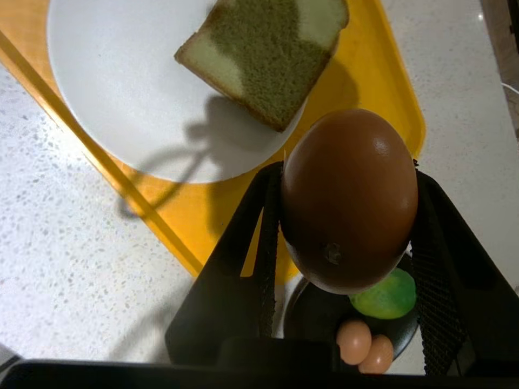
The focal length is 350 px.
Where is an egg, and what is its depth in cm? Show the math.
Position in the image: (354, 338)
Opposite edges: (348, 320), (360, 361)
Apparent size = √((360 − 348)² + (361 − 320)²) = 43 px
Physical size ≈ 5.4 cm
Depth = focal length × physical size ÷ apparent size = 350 × 5.4 ÷ 43 = 44.0 cm
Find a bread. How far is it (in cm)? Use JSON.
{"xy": [258, 52], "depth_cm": 28.7}
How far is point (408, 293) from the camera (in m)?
0.39
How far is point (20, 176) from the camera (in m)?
0.28
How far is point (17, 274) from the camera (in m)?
0.29
